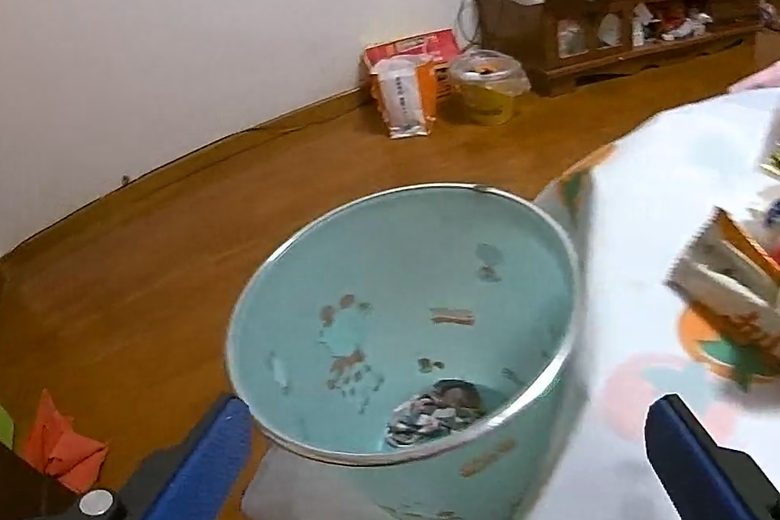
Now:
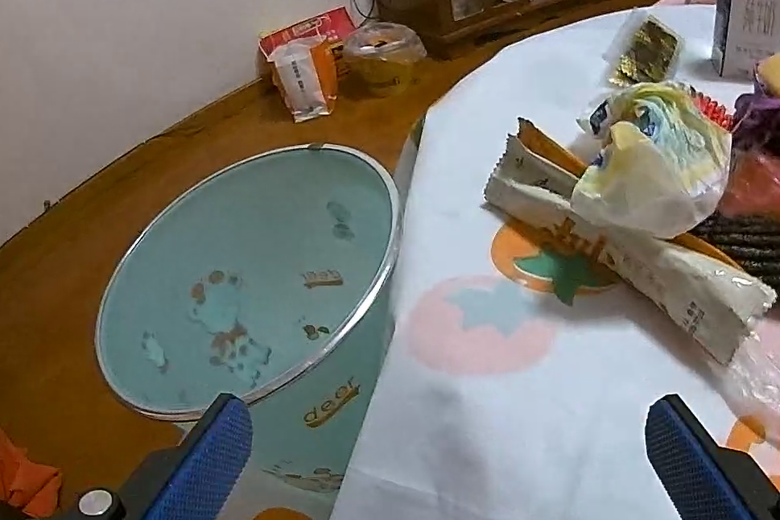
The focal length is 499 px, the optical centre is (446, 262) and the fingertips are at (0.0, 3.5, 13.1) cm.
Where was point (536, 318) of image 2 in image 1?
[719, 401]
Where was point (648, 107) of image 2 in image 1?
out of view
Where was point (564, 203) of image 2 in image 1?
[755, 297]
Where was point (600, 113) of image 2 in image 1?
[775, 209]
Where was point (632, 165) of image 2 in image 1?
out of view
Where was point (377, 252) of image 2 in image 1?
[526, 302]
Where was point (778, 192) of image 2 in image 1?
out of view
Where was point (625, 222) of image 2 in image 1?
out of view
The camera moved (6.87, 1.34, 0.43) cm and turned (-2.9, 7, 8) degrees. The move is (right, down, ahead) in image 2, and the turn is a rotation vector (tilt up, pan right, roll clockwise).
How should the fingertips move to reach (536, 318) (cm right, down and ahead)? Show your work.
Match in image 1: (719, 401)
Lens distortion: too large to triangulate
Estimated depth ≈ 21.0 cm
Right of the camera = (x - centre x) · depth / focal length = (536 - 446) · 21.0 / 499 = 3.8 cm
Down from the camera = (y - centre y) · depth / focal length = (318 - 262) · 21.0 / 499 = 2.4 cm
From the fingertips = (right, down, depth) - fingertips = (3.8, 2.4, 21.0) - (0.0, 3.5, 13.1) = (3.8, -1.1, 7.9) cm
Between the fingers? no
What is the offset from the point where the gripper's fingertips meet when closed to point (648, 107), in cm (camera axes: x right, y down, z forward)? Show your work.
Match in image 1: out of view, so can't triangulate
Estimated depth ≈ 20.6 cm
Right of the camera ≈ 9.2 cm
Down from the camera ≈ -7.0 cm
From the fingertips = (right, down, depth) - fingertips = (9.2, -7.0, 20.6) - (0.0, 3.5, 13.1) = (9.2, -10.5, 7.5) cm
Between the fingers? no
